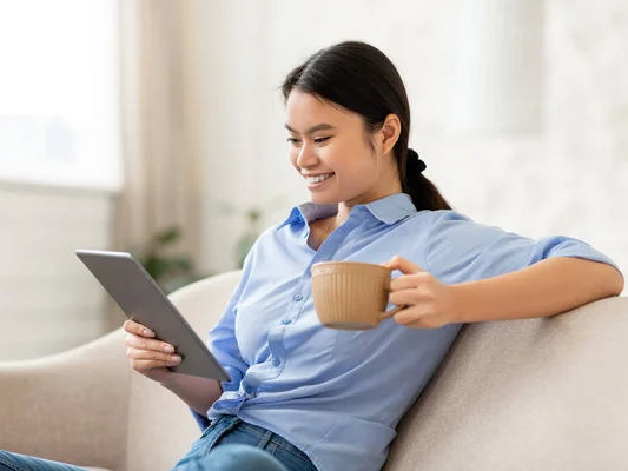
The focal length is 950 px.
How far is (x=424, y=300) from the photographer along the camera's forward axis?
3.82 ft

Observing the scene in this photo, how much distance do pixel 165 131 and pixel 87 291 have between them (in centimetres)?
84

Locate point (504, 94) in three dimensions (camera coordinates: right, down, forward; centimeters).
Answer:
(56, -41, 278)

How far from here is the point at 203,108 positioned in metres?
4.59

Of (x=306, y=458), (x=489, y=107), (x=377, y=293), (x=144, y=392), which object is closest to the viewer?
(x=377, y=293)

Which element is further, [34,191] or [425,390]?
[34,191]

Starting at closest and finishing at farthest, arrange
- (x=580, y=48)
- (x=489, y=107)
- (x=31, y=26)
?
(x=489, y=107) < (x=580, y=48) < (x=31, y=26)

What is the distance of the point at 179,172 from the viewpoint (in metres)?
4.55

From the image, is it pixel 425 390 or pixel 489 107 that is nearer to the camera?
pixel 425 390

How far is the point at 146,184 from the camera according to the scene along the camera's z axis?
4394mm

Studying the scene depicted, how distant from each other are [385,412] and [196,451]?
1.00ft

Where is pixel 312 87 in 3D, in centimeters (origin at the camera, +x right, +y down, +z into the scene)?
(0, -24, 152)

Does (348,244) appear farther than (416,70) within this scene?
No

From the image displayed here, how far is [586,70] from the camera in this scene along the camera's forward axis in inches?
130

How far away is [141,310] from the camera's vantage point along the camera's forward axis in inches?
56.5

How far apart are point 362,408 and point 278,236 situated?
0.40 meters

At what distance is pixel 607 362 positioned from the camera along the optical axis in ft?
4.10

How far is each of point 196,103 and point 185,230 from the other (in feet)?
2.02

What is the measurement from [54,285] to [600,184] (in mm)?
2237

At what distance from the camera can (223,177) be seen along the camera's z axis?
14.9 feet

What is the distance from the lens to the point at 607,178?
3265mm

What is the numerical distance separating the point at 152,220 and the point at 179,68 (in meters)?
0.75

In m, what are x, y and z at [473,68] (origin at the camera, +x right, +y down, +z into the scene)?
(0.47, -0.49, 2.82)
